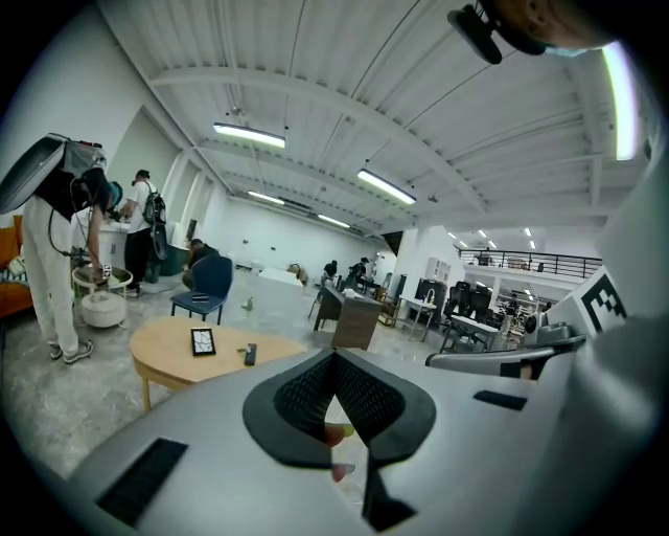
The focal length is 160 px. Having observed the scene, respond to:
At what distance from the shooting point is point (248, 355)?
2.233 feet

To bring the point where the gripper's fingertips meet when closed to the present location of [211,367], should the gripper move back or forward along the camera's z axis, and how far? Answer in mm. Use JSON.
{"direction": "forward", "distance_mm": 405}

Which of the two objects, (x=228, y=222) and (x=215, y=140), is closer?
(x=215, y=140)

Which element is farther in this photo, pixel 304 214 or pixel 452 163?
pixel 304 214

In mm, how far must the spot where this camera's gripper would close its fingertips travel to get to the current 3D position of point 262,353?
882

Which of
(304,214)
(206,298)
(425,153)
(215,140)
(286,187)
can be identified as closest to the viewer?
(206,298)

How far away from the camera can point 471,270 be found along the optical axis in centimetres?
449.8

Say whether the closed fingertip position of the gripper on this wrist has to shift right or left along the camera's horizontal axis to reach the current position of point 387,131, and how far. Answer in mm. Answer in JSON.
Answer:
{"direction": "right", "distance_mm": 618}

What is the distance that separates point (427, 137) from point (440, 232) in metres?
3.293

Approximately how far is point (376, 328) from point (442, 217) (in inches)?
115.56

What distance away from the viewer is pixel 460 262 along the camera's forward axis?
442.9 cm

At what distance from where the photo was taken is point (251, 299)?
2294mm

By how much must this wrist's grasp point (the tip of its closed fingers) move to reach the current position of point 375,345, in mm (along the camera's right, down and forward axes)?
(651, 1174, 2174)

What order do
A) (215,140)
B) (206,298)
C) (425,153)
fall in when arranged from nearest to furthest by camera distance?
(206,298) < (425,153) < (215,140)

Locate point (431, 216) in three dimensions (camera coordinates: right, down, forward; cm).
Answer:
(241.4, -130.2, 342.7)

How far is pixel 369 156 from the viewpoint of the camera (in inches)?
89.91

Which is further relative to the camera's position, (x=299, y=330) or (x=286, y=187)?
(x=286, y=187)

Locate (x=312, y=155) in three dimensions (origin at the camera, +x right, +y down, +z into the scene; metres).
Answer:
(-0.428, -2.196, 2.639)

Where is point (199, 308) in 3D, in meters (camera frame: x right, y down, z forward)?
(-1.085, 0.321, 1.009)

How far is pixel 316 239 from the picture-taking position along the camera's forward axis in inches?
202.62

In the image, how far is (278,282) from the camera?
2453 mm

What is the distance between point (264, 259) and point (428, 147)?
5.046 meters

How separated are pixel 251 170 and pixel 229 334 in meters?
4.339

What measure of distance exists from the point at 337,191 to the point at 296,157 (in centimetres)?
141.4

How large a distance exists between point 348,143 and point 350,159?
402mm

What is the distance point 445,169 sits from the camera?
5.721 feet

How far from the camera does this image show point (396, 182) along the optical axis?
277.2 centimetres
